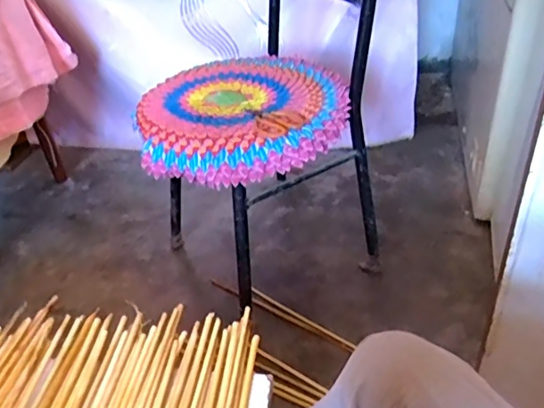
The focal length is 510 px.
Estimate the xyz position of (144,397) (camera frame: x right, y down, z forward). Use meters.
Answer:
(-0.141, 0.216, 0.568)

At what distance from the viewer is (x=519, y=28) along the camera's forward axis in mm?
949

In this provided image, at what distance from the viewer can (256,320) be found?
39.55 inches

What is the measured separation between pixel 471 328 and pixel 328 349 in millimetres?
262

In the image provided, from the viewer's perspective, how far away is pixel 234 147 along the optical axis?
801 mm

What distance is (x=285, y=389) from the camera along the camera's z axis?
88.5 centimetres

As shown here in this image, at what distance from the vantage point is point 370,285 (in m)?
1.06

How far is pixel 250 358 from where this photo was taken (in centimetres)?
59.7

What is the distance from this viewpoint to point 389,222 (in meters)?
1.19

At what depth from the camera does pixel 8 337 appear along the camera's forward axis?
0.65 meters

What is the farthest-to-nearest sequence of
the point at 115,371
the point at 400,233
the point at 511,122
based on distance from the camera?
the point at 400,233
the point at 511,122
the point at 115,371

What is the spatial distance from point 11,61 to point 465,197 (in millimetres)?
1063

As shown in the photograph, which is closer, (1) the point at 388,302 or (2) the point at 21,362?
(2) the point at 21,362

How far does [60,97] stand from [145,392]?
1.18 meters

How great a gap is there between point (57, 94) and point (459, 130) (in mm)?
1159

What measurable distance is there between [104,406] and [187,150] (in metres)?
0.41

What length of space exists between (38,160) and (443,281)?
3.858ft

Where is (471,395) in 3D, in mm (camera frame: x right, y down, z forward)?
(161, 154, 413)

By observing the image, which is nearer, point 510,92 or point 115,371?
point 115,371

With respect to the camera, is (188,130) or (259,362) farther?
(259,362)

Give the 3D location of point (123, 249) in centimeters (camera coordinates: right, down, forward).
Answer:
(-35.6, 11.0, 122.7)

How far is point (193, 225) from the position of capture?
4.077ft

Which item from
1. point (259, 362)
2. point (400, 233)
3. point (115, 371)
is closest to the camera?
point (115, 371)
